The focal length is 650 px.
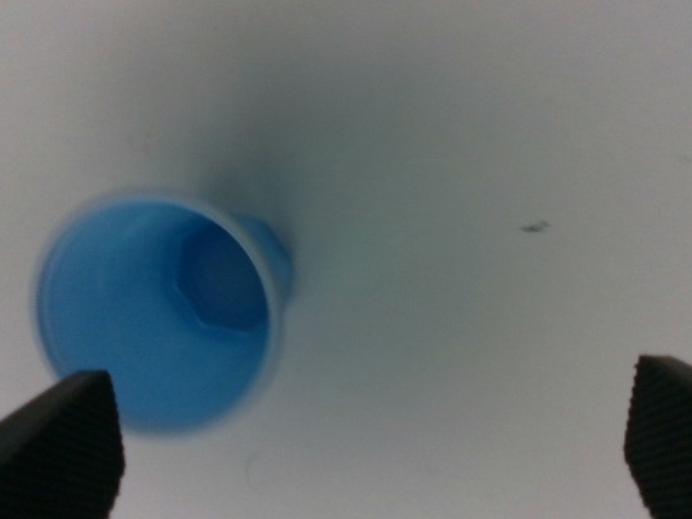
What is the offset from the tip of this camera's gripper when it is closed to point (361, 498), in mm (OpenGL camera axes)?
(-1, -59, -131)

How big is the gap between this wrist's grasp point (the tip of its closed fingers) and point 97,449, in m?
0.050

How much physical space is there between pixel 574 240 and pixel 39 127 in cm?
20.4

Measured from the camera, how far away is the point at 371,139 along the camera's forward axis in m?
0.237

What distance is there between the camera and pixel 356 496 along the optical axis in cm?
25.0

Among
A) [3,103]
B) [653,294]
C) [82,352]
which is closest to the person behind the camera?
[82,352]

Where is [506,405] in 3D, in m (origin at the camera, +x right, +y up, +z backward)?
(0.059, -0.054, -0.240)

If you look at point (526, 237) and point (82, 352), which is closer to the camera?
point (82, 352)

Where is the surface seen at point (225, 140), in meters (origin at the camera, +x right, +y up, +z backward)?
(-0.045, 0.044, -0.242)

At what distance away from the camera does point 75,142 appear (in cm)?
24.8

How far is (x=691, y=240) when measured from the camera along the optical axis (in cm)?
22.8

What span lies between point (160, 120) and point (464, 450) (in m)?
0.167

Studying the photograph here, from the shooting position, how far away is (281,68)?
0.239 meters

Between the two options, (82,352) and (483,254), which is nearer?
(82,352)

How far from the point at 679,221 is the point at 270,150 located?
0.481 ft

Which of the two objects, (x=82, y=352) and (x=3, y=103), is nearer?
(x=82, y=352)

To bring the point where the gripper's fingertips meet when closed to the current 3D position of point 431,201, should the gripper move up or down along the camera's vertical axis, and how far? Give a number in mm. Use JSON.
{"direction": "up", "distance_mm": 54}

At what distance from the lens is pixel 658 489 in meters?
0.110

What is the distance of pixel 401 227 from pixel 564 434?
96 mm

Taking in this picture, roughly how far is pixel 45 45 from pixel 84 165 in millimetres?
48

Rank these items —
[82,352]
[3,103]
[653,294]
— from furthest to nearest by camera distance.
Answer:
[3,103]
[653,294]
[82,352]

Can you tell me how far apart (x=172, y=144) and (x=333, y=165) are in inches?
2.41

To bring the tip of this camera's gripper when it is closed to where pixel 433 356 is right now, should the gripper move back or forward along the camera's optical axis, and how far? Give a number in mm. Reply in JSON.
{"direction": "forward", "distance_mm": 122}

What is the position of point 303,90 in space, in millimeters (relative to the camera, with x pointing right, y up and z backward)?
(-16, 62, -238)

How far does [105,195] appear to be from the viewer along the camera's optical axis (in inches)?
9.75

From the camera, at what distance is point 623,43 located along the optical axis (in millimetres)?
225

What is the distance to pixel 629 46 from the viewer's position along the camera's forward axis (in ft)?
0.739
